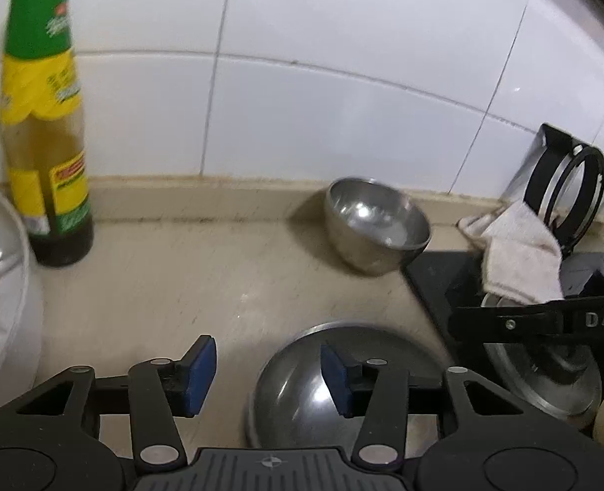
- What depth would a depth sensor at the camera report for the white cloth located at (520, 251)? Report lengths in cm.
- Approximately 43.7 cm.
- What depth does the camera see the large steel bowl located at (312, 390) at? Report lengths in cm.
- The depth is 23.9 cm.
- Tell me the distance between the camera and the surface at (125, 363). Report lengths in cm.
- 22.9 cm or so.
- Which object lies further away from the lens, the green-and-yellow sauce bottle located at (44, 122) or the smaller steel bowl located at (376, 224)?
- The smaller steel bowl, by depth.
- In this picture, how far from the camera is the surface at (37, 73)? Report lengths in cm.
- Depth: 17.1 cm.
- Give me the depth of the surface at (268, 50). Report lengths in cm.
- It's about 28.9 cm away.
- Looking at this photo, what's the depth of the surface at (187, 167)? Report lengths in cm.
- 34.2 cm.
